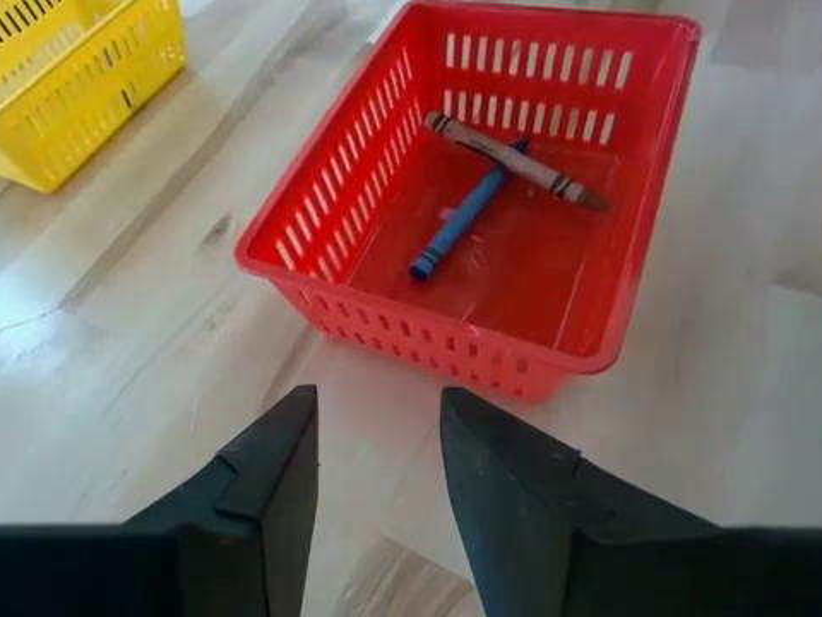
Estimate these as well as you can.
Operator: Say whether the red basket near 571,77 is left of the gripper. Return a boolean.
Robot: false
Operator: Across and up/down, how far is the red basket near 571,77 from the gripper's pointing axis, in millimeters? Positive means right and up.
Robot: [87, 69]
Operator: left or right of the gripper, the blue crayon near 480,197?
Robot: right
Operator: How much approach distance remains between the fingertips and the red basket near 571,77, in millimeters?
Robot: 146
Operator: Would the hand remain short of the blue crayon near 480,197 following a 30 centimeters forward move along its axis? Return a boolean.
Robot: false
